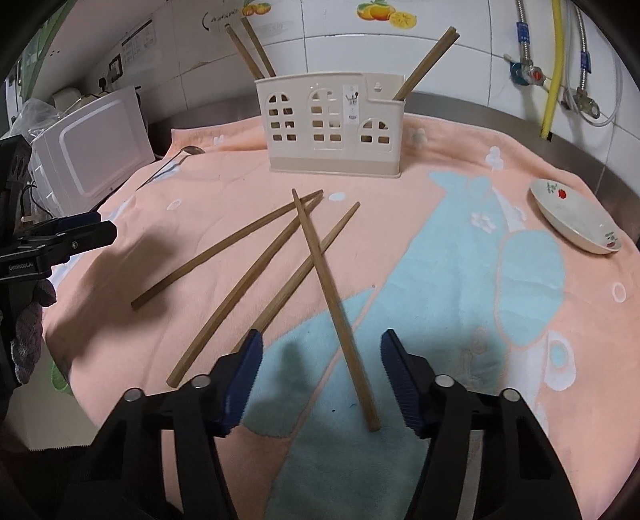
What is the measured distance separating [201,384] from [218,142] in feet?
1.78

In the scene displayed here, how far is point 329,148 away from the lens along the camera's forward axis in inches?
11.52

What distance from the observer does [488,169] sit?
0.32m

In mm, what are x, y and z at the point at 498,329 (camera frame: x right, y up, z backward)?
(128, -41, -139)

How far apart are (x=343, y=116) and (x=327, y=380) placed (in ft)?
0.92

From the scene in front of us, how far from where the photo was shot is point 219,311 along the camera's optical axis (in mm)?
165

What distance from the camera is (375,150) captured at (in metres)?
0.28

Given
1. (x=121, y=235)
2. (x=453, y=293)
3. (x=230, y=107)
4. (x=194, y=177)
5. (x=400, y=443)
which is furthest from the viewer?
(x=230, y=107)

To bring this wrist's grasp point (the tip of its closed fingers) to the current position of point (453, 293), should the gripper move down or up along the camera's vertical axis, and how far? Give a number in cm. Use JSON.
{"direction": "up", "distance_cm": 2.1}

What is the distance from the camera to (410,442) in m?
0.10

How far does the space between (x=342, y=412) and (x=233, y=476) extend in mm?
72

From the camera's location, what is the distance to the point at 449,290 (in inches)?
6.61

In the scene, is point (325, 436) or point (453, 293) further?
point (453, 293)

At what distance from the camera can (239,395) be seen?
76mm

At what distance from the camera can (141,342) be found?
151 millimetres

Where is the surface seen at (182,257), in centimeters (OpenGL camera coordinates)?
(-13.5, 1.5, -21.7)

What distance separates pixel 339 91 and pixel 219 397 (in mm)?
306

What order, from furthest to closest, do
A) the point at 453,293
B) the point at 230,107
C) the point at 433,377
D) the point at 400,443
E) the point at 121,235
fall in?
the point at 230,107 > the point at 121,235 > the point at 453,293 > the point at 400,443 > the point at 433,377

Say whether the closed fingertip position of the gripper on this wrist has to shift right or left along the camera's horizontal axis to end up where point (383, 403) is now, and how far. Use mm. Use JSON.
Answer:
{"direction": "right", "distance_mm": 34}

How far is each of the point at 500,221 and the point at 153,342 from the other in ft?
1.20

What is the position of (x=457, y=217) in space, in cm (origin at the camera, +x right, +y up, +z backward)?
(15.2, 6.0, -23.5)

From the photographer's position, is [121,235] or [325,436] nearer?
[325,436]

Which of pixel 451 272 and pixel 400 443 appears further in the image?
pixel 451 272

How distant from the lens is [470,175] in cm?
31.6

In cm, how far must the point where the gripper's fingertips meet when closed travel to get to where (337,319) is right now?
3.2

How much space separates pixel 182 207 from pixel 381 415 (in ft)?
1.07

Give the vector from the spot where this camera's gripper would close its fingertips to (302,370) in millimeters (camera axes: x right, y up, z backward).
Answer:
(-11, -21, -7)
